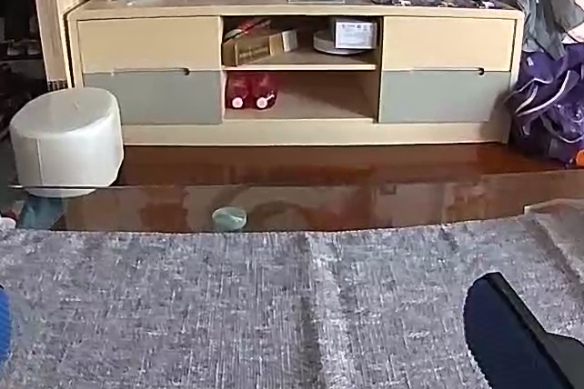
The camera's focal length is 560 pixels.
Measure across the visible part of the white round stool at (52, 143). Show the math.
Actual size ≈ 30.1 cm
Opposite edges: (12, 148), (121, 136)
Size in pixels = sqrt((121 - 12)^2 + (148 - 136)^2) = 110 px
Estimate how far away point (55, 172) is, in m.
1.401
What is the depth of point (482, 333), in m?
0.102
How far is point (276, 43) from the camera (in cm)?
182.9
